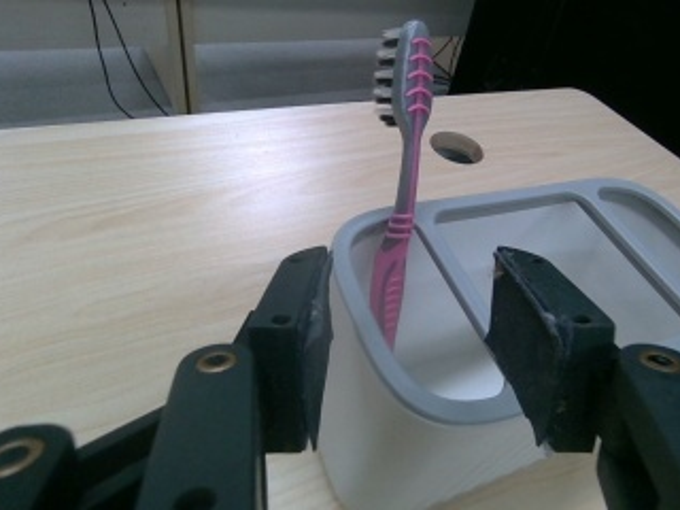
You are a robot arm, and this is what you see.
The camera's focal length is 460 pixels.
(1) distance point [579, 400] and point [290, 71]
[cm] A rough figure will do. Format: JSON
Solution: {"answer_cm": 183}
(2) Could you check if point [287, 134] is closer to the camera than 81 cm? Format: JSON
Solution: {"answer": true}
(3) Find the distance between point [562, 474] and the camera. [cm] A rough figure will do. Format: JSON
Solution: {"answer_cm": 22}
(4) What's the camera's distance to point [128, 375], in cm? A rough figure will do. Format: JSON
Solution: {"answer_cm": 22}
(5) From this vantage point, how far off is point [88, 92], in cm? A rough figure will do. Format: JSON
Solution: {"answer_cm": 140}
